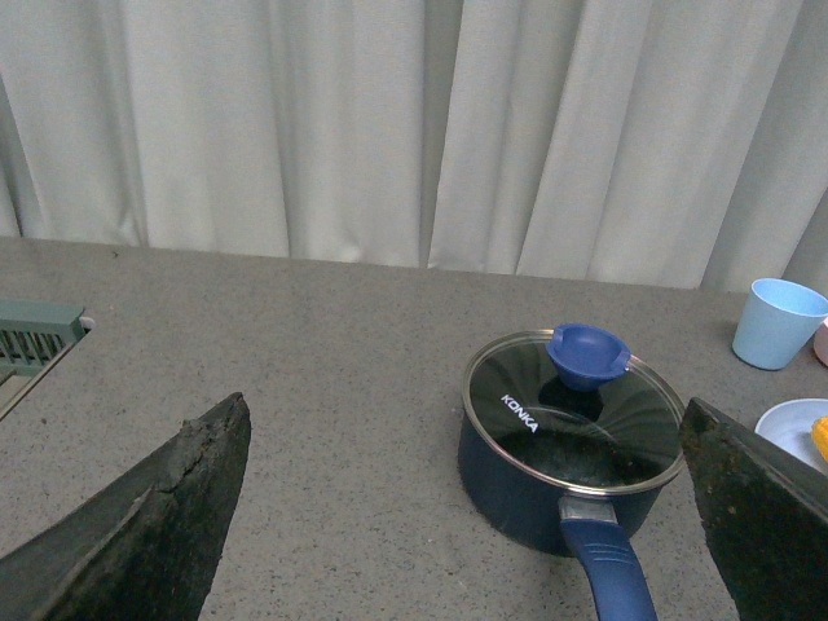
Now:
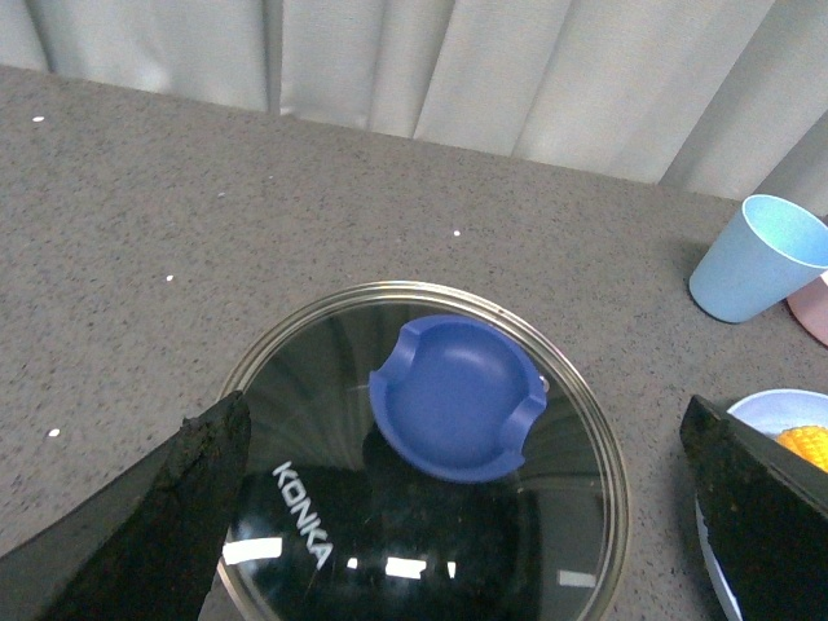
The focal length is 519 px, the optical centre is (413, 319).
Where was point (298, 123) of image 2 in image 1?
[440, 272]
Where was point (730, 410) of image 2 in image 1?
[769, 410]
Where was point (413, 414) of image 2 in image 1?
[568, 361]
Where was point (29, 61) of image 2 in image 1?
[281, 251]
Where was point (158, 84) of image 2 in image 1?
[354, 257]
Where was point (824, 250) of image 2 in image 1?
[819, 307]
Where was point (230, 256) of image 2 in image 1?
[419, 346]
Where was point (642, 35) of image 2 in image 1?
[660, 194]
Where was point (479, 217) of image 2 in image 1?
[570, 317]
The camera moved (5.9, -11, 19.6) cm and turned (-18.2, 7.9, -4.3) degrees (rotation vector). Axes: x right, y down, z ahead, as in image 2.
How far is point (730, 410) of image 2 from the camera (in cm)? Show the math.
Match in image 1: (769, 410)
Lens distortion: small
With the camera's turn undone = (769, 410) rotated by (18.2, -7.9, 4.3) degrees = (668, 265)
Shift in y = 265 - 410 = -145 px
Pixels from centre = 265 - 319 = -54 px
Depth = (focal length * move down - pixels from centre * move ahead) / shift = (519 * (-11) - (-54) * 19.6) / (-145) = (-5709 - (-1058.4)) / (-145) = -4650.6 / (-145) = 32.1 cm
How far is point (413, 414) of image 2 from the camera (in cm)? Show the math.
Match in image 1: (568, 361)
Lens distortion: small
With the camera's turn undone = (568, 361) rotated by (18.2, -7.9, 4.3) degrees = (497, 204)
Shift in y = 204 - 414 = -210 px
Pixels from centre = 204 - 319 = -115 px
Depth = (focal length * move down - pixels from centre * move ahead) / shift = (519 * (-11) - (-115) * 19.6) / (-210) = (-5709 - (-2254)) / (-210) = -3455 / (-210) = 16.5 cm
